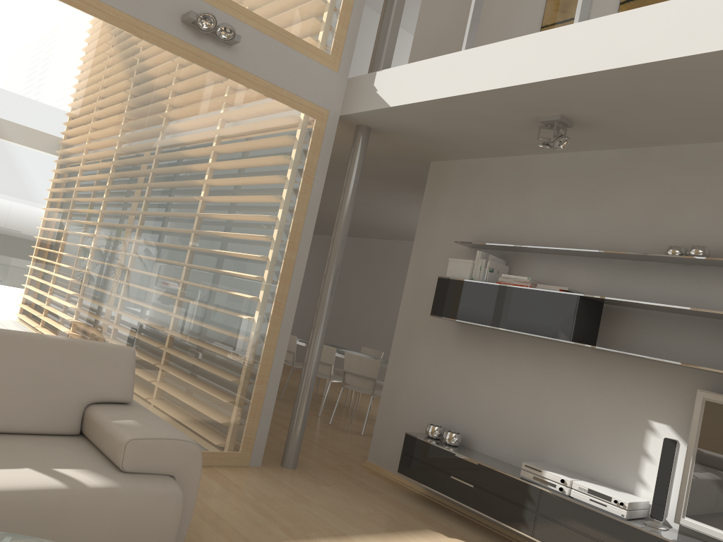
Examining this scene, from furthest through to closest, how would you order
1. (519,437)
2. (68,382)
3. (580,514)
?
(519,437) → (580,514) → (68,382)

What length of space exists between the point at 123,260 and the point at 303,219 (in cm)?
136

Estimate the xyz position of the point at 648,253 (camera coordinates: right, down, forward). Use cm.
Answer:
(179, -11, 390)

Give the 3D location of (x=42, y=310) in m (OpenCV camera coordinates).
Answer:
(-1.82, 0.23, 3.58)

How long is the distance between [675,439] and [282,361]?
2629 mm

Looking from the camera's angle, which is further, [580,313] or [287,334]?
[287,334]

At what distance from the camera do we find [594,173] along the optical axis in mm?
4305

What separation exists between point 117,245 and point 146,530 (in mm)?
1920

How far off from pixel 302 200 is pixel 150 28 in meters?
1.52

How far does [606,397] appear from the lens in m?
3.91

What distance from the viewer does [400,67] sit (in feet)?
14.3

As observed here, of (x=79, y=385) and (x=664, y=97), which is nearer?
(x=79, y=385)

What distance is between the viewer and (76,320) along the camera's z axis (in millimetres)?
3702

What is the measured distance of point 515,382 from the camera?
442 centimetres

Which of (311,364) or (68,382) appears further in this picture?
(311,364)

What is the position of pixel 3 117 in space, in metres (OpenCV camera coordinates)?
(-1.93, -0.83, 3.37)

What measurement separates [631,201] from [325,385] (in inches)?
226

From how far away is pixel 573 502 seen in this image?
3618mm

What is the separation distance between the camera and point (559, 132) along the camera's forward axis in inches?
151

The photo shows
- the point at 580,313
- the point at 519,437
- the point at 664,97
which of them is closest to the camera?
the point at 664,97

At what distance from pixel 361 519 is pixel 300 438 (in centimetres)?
99

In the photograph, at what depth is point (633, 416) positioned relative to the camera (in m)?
3.76

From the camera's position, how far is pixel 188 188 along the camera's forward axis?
13.4ft
